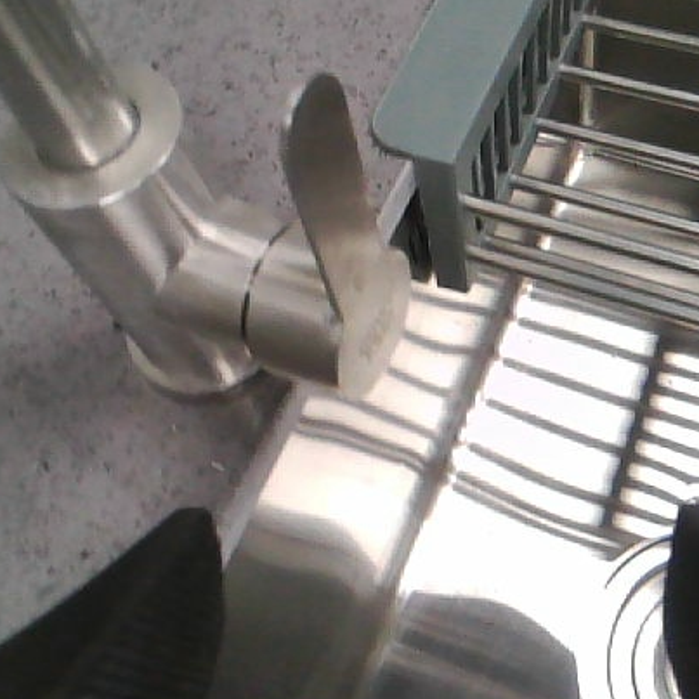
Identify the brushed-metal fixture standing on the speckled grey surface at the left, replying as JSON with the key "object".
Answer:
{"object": "faucet"}
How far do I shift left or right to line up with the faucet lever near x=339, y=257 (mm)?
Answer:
left by 23 millimeters
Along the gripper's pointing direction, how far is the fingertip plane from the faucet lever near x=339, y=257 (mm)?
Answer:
about 93 millimeters
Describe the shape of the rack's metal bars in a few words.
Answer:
Long, thin, straight rods
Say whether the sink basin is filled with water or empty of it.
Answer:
The sink basin is not filled with water.
